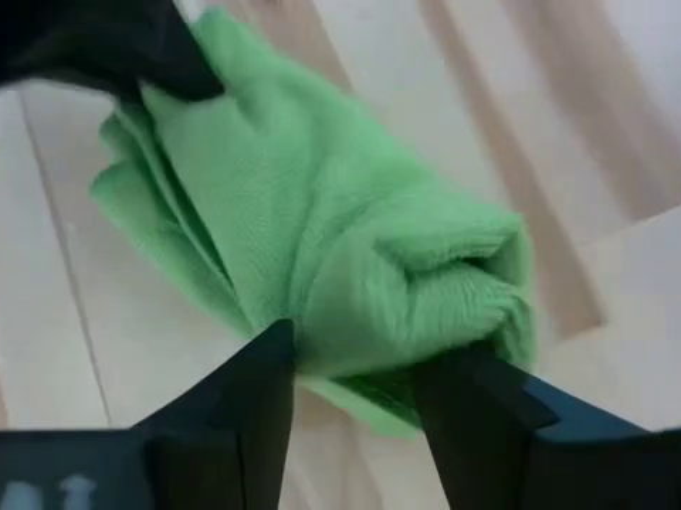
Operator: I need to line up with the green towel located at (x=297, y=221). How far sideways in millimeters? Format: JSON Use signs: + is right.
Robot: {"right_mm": -13}
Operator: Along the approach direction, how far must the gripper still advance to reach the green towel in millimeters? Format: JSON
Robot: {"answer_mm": 30}
